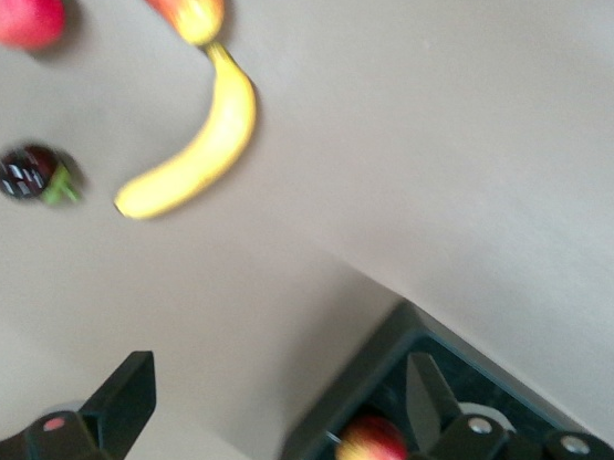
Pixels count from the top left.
If this photo were rotated 180 degrees, which side of the apple near (372, 447) would the banana near (219, 143) be on: right or left? -> right
For a loop over y counting up from 0 in top-left-origin pixel coordinates, which is reached first, the apple near (372, 447) or the banana near (219, 143)? -> the banana
From the viewpoint of someone facing the lens, which side is the banana near (219, 143) on when compared to the apple near (372, 447), right or left? -> right
Reading the picture downward from its upper edge, which comes last, the banana near (219, 143) or the apple near (372, 447)? -> the apple
